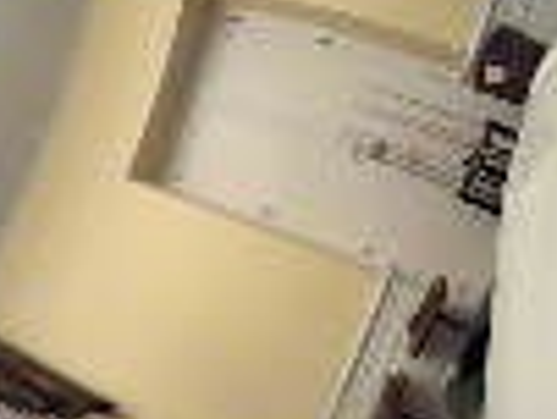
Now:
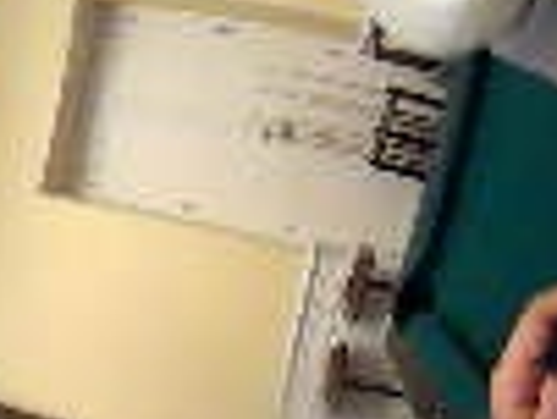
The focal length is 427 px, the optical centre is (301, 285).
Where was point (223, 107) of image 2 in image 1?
[317, 118]
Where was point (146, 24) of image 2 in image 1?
[250, 28]
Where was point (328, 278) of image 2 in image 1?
[397, 305]
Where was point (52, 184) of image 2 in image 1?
[141, 171]
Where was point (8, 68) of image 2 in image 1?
[111, 54]
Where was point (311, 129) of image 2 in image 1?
[402, 152]
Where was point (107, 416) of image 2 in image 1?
[155, 402]
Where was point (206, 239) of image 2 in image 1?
[282, 248]
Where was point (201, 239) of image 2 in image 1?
[277, 247]
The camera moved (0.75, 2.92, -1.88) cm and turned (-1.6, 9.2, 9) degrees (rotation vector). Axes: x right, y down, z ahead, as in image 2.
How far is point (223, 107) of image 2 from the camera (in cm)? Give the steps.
Same point in image 1: (317, 118)
Lens distortion: too large to triangulate
Depth by eye ≈ 266.6 cm
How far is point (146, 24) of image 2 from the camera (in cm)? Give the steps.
Same point in image 1: (250, 28)
Lens distortion: too large to triangulate
Depth by eye ≈ 261.2 cm
